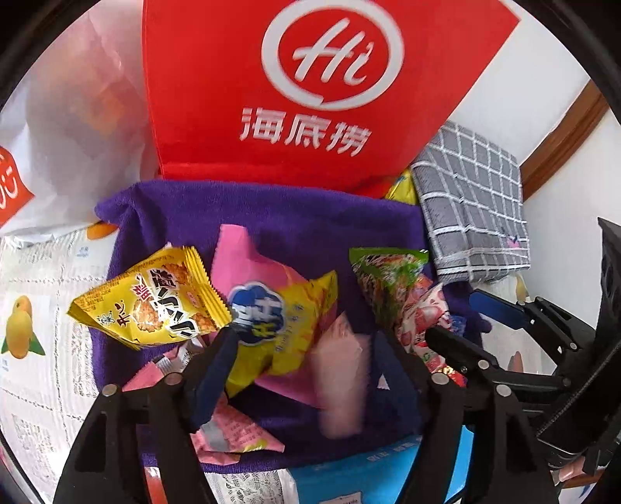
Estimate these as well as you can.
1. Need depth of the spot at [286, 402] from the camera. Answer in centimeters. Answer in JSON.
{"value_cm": 15.2}
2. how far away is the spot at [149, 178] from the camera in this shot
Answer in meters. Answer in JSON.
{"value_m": 0.178}
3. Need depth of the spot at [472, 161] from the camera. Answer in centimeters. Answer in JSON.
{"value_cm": 27.3}
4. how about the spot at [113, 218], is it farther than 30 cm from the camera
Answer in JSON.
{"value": false}
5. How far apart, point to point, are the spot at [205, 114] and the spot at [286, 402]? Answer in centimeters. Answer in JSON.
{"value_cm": 20.7}
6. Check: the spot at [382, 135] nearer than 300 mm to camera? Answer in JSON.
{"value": true}
